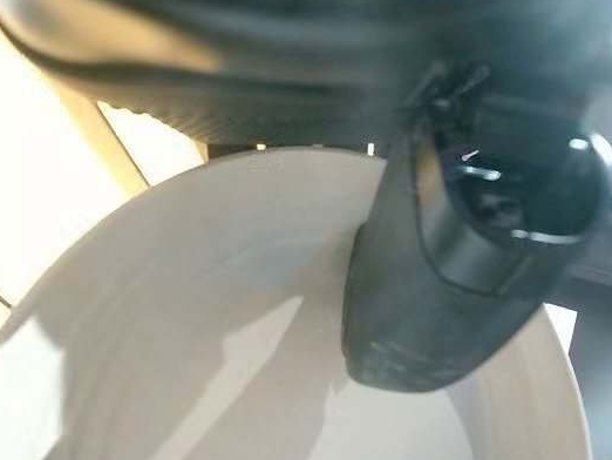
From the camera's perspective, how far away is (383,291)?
65mm

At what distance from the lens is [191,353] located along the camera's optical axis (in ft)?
0.383

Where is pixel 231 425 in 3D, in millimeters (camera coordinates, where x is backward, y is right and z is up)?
(-113, -23, -61)

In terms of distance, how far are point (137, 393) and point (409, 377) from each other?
8.5 cm

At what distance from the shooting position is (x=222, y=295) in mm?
116

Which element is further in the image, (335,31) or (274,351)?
(274,351)

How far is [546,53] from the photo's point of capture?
0.164 ft

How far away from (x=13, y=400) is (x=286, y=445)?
77mm

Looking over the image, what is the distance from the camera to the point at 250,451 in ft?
0.358

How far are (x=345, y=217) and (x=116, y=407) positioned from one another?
94 millimetres

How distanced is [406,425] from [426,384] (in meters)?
0.028

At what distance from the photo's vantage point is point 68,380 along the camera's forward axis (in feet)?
0.371

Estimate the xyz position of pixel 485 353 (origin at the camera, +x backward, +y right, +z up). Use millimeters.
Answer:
(-62, 33, -23)

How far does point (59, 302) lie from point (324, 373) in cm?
8.1

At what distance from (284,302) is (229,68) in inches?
2.79

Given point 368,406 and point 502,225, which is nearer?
point 502,225

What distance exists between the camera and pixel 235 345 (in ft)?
0.383

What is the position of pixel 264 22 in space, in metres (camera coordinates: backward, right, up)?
(-0.051, -0.006, 0.029)

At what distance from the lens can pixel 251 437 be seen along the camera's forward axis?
111mm

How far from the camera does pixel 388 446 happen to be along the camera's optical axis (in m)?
0.109

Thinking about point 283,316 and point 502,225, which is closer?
point 502,225
